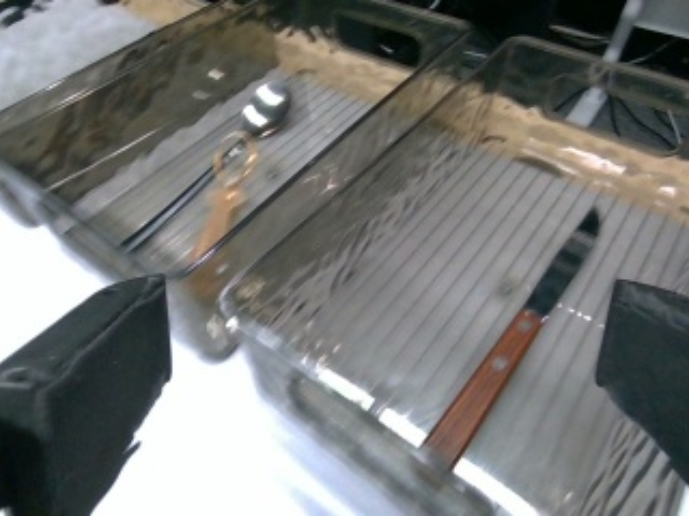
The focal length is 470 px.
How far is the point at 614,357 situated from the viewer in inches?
3.44

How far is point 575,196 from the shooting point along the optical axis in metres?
0.31

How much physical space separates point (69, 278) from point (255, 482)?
0.17 meters

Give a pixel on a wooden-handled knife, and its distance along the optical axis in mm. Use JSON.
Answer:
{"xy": [515, 360], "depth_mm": 237}

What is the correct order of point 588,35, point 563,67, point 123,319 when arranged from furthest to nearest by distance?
point 588,35
point 563,67
point 123,319

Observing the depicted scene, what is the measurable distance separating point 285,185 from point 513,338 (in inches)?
5.52

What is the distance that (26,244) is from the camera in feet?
0.98

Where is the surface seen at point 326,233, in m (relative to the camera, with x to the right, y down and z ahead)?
(-0.009, -0.011, 0.218)

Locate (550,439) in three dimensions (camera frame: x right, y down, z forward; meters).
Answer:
(0.093, 0.083, 0.213)

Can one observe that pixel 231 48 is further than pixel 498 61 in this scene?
Yes

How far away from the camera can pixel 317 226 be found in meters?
0.21

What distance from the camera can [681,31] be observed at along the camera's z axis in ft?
4.22

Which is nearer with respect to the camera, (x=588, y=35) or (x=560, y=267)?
(x=560, y=267)

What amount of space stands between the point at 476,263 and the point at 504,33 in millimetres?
1441

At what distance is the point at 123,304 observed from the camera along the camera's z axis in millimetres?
73

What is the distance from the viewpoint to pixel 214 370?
23.9cm

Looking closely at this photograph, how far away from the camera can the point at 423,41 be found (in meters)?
0.33

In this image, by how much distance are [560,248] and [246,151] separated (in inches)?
8.88
